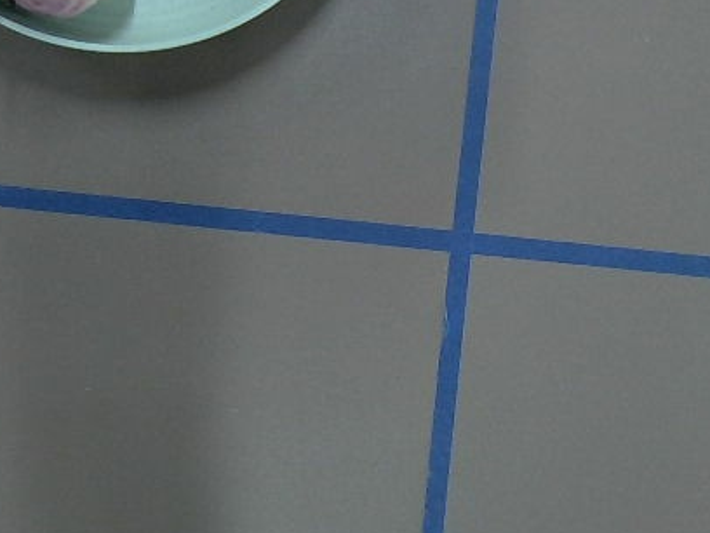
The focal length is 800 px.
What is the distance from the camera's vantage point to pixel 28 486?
0.37m

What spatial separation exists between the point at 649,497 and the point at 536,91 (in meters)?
0.20

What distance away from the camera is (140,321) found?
37.2 cm

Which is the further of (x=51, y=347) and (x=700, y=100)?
(x=700, y=100)

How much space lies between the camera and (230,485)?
1.235 feet

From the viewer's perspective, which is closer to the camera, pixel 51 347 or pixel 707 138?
pixel 51 347

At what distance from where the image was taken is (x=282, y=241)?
1.238 feet

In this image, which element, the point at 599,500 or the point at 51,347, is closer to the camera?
the point at 51,347

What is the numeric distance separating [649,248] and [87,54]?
281 mm

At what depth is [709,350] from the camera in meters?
0.40

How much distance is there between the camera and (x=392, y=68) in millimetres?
381

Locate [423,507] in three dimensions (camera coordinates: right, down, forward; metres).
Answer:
(0.033, 0.115, 0.385)

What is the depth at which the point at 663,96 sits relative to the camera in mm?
393

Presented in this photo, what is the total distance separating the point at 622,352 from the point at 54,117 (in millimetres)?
290

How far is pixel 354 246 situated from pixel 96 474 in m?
0.16

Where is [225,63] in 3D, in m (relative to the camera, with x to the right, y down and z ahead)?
(-0.061, -0.095, 0.374)

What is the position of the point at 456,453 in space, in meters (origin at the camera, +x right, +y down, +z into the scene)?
(0.048, 0.089, 0.386)

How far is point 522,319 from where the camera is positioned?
1.274ft

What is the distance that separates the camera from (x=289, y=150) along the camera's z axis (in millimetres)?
377

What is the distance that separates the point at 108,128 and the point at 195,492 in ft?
0.58

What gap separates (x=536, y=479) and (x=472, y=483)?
0.102ft
